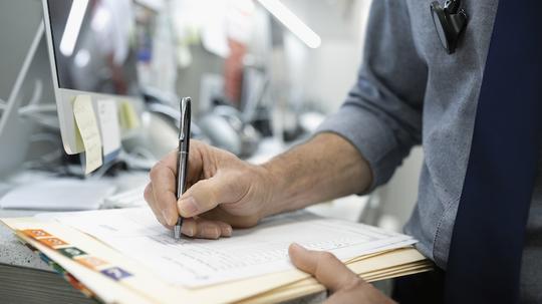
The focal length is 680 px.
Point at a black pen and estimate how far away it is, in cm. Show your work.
Pixel: (183, 158)
Edges: (177, 239), (186, 97)
Size in pixels = √((186 - 177)² + (239 - 97)²) = 142 px
Real size ≈ 13.2 cm
Distance = focal length · real size / size in pixels = 680 · 13.2 / 142 = 63.2 cm
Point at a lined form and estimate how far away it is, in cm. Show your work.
Pixel: (233, 249)
Edges: (55, 216), (411, 243)
Size in pixels = √((411 - 55)² + (243 - 216)²) = 357 px
Real size ≈ 32.1 cm
Distance = focal length · real size / size in pixels = 680 · 32.1 / 357 = 61.1 cm
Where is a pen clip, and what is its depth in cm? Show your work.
Pixel: (184, 118)
Edges: (183, 139), (186, 97)
Size in pixels = √((186 - 183)² + (139 - 97)²) = 42 px
Real size ≈ 3.9 cm
Distance = focal length · real size / size in pixels = 680 · 3.9 / 42 = 63.1 cm
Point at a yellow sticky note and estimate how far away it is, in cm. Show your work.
Pixel: (88, 131)
Edges: (81, 95), (95, 169)
Size in pixels = √((95 - 81)² + (169 - 95)²) = 75 px
Real size ≈ 8.0 cm
Distance = focal length · real size / size in pixels = 680 · 8.0 / 75 = 72.5 cm
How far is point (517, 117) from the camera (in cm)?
55.3
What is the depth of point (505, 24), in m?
0.562
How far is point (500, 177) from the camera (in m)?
0.557
